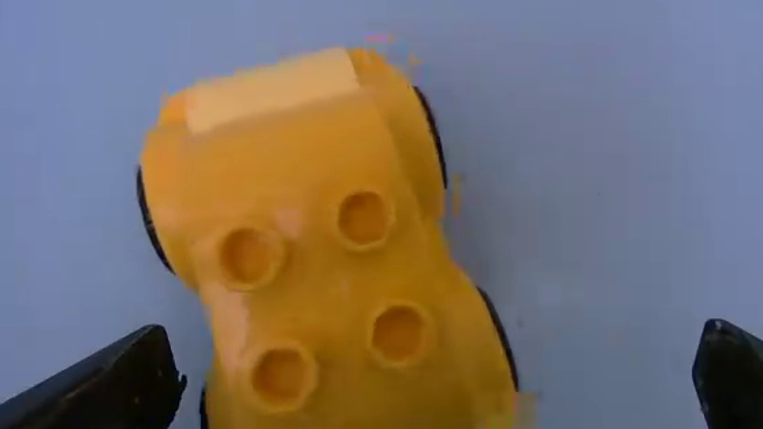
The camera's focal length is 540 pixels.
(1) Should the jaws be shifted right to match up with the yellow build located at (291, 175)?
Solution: No
